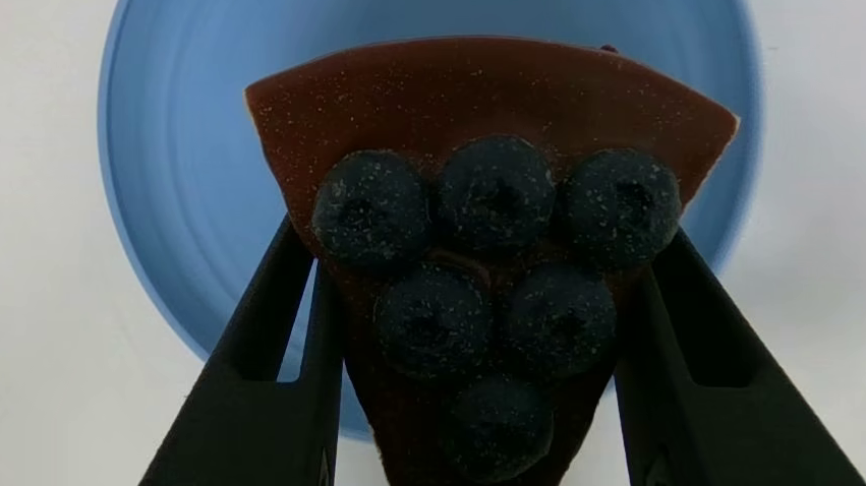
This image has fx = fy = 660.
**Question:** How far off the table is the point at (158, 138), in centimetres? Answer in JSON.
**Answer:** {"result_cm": 1.7}

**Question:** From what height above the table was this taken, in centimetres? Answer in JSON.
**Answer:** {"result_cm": 22.8}

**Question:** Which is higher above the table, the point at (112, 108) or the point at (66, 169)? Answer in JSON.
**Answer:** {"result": "point at (112, 108)"}

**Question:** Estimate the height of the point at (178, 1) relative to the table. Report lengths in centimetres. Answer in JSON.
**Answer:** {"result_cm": 1.8}

